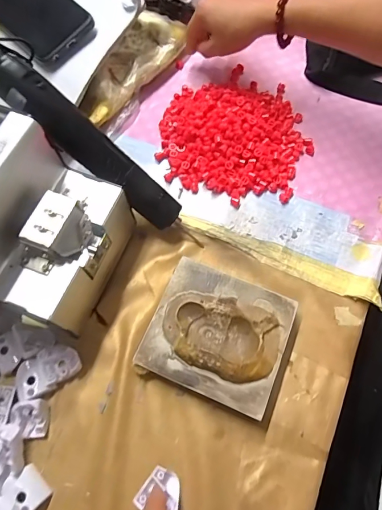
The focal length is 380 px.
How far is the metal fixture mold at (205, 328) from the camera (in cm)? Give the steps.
Endpoints: (155, 311), (280, 366)
True span ≈ 12.2 cm
Span in the image = √((280 − 155)² + (366 − 311)²) = 137 px
Depth = focal length × true span ÷ span in the image = 380 × 12.2 ÷ 137 = 33.8 cm
